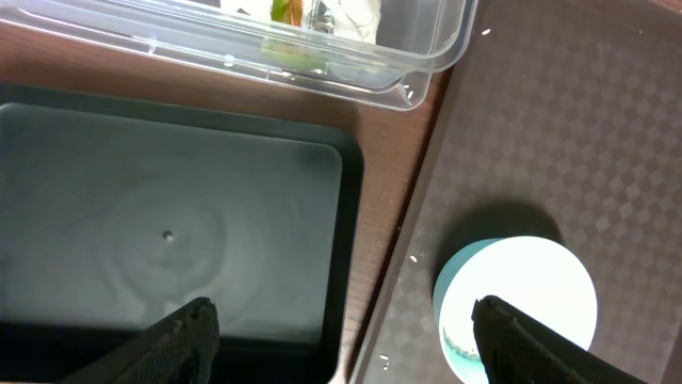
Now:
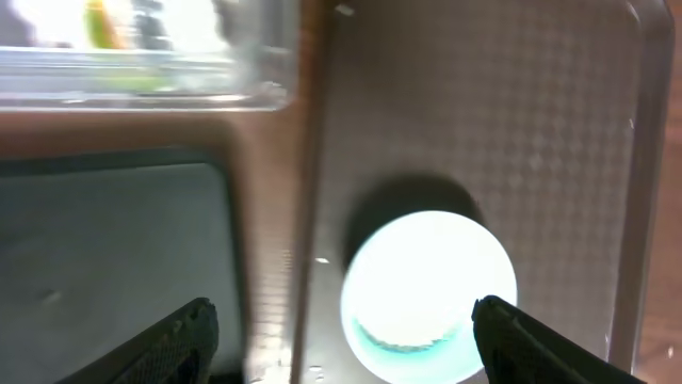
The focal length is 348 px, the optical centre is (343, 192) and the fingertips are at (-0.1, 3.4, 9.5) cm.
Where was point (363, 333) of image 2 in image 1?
[444, 335]
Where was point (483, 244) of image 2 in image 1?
[572, 273]
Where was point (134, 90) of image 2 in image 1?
[286, 64]
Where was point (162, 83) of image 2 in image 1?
[314, 64]
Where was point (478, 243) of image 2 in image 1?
[569, 271]
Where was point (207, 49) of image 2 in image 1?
[361, 42]
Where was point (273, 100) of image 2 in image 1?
[403, 101]
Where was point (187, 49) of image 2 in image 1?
[344, 38]
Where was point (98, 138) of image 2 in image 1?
[243, 102]
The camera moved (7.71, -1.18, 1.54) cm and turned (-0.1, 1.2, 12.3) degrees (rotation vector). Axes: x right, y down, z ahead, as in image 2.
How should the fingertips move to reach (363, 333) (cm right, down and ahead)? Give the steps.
In image 1: (444, 335)
Lens distortion: small
Without the rotation = (444, 335) rotated by (0.1, -1.2, -12.3) degrees = (464, 310)
Disparity in x = 464 − 363 = 101 px
Pixels from centre = 464 − 343 = 121 px
Depth = (focal length × move right − pixels from centre × move ahead) ÷ disparity = (348 × 7.71 − 121 × 1.54) ÷ 101 = (2683.08 − 186.34) ÷ 101 = 2496.74 ÷ 101 = 24.7 cm
Right of the camera = (x − centre x) × depth ÷ focal length = (363 − 343) × 24.7 ÷ 348 = 1.4 cm
Down from the camera = (y − centre y) × depth ÷ focal length = (333 − 192) × 24.7 ÷ 348 = 10.0 cm
From the fingertips = (right, down, depth) − fingertips = (1.4, 10.0, 24.7) − (-0.1, 3.4, 9.5) = (1.5, 6.6, 15.2) cm
Would the fingertips close on that exact spot? no
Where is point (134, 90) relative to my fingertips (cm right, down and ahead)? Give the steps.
In image 1: (286, 64)
Lens distortion: small
Without the rotation = (286, 64) rotated by (0.1, -1.2, -12.3) degrees = (252, 79)
Disparity in x = 252 − 134 = 118 px
Pixels from centre = 252 − 343 = -91 px
Depth = (focal length × move right − pixels from centre × move ahead) ÷ disparity = (348 × 7.71 − (-91) × 1.54) ÷ 118 = (2683.08 − (-140.14)) ÷ 118 = 2823.22 ÷ 118 = 23.9 cm
Right of the camera ≈ -14.5 cm
Down from the camera ≈ -7.1 cm
From the fingertips = (right, down, depth) − fingertips = (-14.5, -7.1, 23.9) − (-0.1, 3.4, 9.5) = (-14.4, -10.5, 14.4) cm
Would the fingertips close on that exact spot? no
